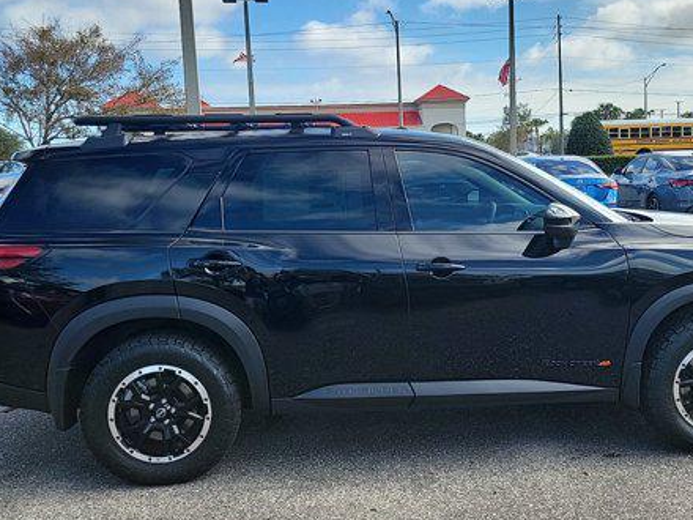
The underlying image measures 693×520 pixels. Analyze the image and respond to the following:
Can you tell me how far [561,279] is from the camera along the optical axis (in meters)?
3.45

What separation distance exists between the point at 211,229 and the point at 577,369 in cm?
197

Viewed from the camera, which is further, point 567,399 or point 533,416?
point 533,416

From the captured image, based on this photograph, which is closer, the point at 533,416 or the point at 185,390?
the point at 185,390

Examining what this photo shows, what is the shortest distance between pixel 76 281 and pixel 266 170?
1059 mm

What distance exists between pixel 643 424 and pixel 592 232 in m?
1.31

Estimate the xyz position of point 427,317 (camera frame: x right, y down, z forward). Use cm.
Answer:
(40, 28, 344)

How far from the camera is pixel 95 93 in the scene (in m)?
30.8

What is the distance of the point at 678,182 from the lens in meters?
12.4

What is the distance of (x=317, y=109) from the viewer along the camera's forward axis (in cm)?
4746

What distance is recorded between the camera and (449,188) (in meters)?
3.60

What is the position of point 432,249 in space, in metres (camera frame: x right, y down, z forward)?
(0.43, -0.05, 3.47)

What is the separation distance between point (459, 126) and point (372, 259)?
160 ft

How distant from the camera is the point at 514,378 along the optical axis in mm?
3507

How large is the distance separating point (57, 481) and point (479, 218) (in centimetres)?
253

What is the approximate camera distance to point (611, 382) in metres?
3.53

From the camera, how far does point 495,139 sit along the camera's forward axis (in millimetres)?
67474

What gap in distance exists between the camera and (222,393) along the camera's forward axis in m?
3.49

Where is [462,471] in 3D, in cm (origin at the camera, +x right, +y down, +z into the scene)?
(59, 108, 355)

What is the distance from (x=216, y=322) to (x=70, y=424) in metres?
0.93

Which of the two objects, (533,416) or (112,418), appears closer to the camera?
(112,418)
